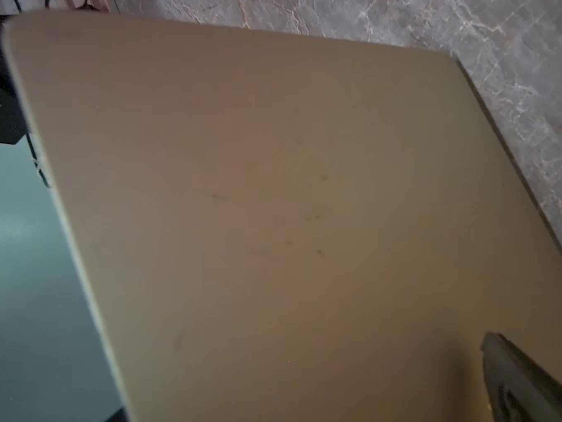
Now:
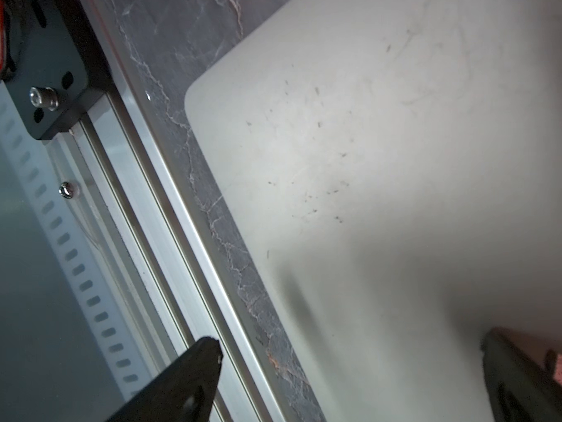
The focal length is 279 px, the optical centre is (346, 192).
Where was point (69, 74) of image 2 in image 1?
moved
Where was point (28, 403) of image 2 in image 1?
out of view
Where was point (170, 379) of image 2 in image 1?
on the gripper
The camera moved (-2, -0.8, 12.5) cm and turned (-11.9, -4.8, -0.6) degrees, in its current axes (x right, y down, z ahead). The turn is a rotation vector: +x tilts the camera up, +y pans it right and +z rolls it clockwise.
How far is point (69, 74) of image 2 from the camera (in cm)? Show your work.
Match in image 1: it moved, so can't triangulate
Depth ~ 14.8 cm
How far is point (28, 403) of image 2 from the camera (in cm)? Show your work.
Match in image 1: out of view, so can't triangulate
Depth ~ 24.7 cm
